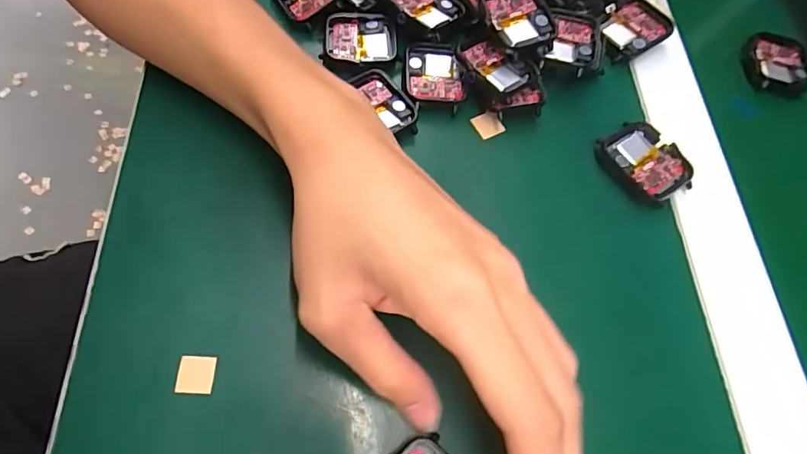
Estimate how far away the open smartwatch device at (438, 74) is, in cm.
28.4
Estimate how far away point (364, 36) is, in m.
0.290
